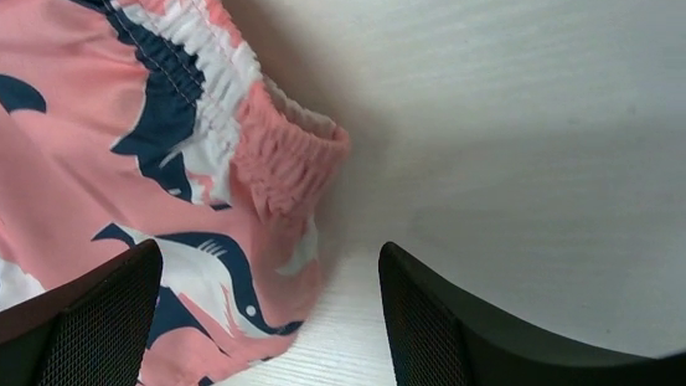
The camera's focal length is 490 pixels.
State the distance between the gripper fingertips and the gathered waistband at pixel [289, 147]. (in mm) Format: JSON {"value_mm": 43}
